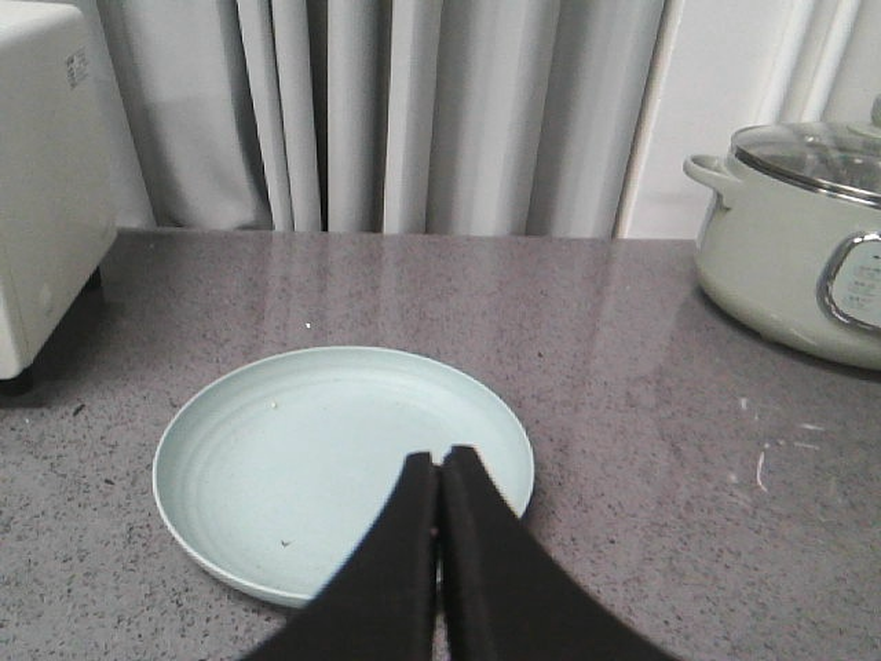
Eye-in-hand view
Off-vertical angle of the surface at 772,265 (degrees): 2
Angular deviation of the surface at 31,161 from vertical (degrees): 0
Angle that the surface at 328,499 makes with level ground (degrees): 0
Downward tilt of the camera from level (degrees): 30
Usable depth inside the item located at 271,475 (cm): 2.2
